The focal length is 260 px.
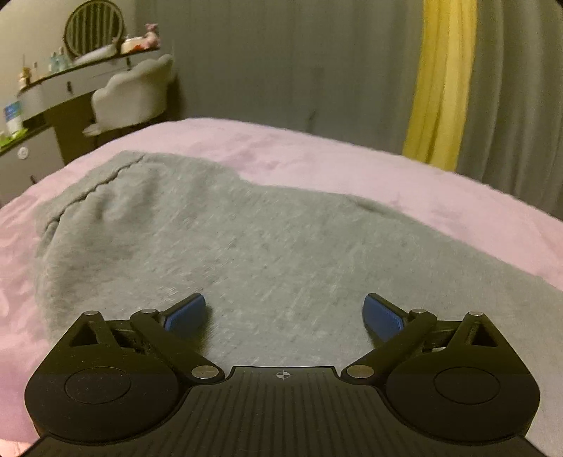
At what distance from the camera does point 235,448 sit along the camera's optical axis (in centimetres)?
3.7

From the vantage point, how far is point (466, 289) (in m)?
0.166

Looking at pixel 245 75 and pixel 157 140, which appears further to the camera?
pixel 245 75

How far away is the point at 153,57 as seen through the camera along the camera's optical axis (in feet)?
3.613

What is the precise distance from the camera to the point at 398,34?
2.288 ft

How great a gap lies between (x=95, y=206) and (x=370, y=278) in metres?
0.236

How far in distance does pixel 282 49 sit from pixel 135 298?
112.5 cm

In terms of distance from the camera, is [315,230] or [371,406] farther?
[315,230]

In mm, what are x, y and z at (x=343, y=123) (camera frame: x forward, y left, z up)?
(1015, -252, 450)

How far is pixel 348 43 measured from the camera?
802 millimetres

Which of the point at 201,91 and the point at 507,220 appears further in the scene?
the point at 201,91

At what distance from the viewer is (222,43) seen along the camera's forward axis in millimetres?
996

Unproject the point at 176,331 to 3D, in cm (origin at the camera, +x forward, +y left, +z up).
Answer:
(10.4, 4.8, -4.5)

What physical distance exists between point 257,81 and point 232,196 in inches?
41.41

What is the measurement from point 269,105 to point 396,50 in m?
0.617

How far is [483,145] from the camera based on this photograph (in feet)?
2.555

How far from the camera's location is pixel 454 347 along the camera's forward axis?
62 millimetres

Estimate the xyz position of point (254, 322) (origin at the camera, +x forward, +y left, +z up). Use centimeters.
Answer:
(15.5, 1.8, -5.7)

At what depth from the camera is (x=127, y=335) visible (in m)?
0.079

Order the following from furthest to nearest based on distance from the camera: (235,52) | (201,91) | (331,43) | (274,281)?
1. (201,91)
2. (235,52)
3. (331,43)
4. (274,281)

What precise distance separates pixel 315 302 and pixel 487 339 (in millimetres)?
113

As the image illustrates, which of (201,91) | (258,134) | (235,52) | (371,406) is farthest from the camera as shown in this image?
(201,91)

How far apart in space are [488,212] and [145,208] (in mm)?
422
